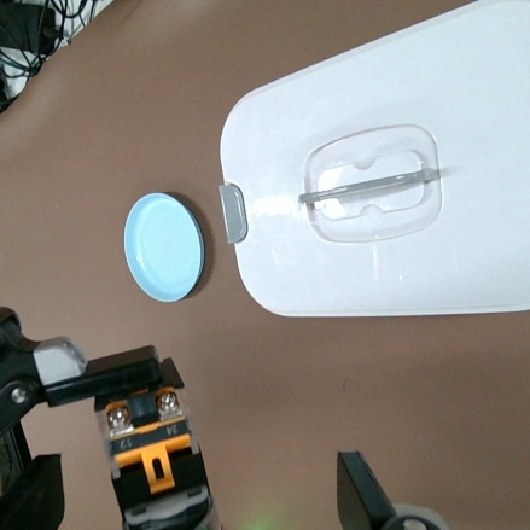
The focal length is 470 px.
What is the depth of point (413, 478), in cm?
61.1
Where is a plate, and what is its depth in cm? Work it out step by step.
Position in the image: (162, 234)
Edges: (164, 193), (164, 301)
Apparent size = 301 − 193 = 108 px
Physical size ≈ 18.3 cm
Depth = focal length × physical size / apparent size = 470 × 18.3 / 108 = 79.6 cm
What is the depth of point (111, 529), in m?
1.134
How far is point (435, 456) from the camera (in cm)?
58.7
